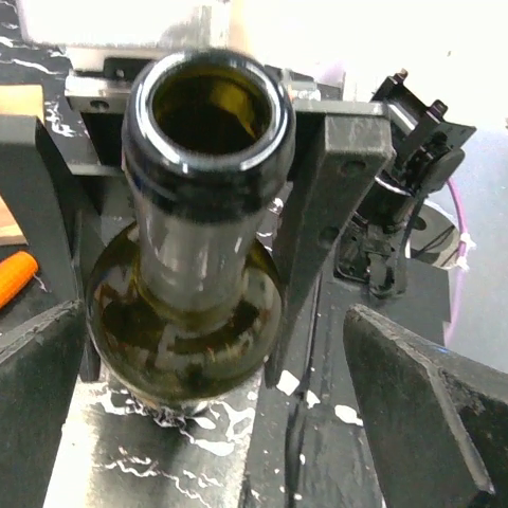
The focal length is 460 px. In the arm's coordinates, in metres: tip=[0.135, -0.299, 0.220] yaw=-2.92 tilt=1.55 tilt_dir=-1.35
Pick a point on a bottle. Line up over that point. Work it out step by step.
Bottle: at (183, 296)
Going straight down, the gripper lands at: (213, 312)
Offset right in the image ≈ -0.012 m
Offset up in the image ≈ -0.013 m, after correcting for the viewing angle (in raw pixels, the point is above the landing spot)
Image right, in the arm's axes = (cos(yaw), sin(yaw)) = (cos(-2.92), sin(-2.92)) = (-0.976, -0.220)
Image up, in the arm's axes = (-sin(yaw), cos(yaw)) = (0.220, -0.976)
Move = offset right * image right + offset up * image up = -0.012 * (-0.976, -0.220) + (-0.013) * (0.220, -0.976) = (0.009, 0.015) m
Target = tip + move = (0.135, -0.299) + (0.009, 0.015) = (0.144, -0.284) m
Distance to move = sqrt(0.009^2 + 0.015^2) = 0.017 m
Already lined up (within 0.02 m)? 0.017 < 0.02, so yes
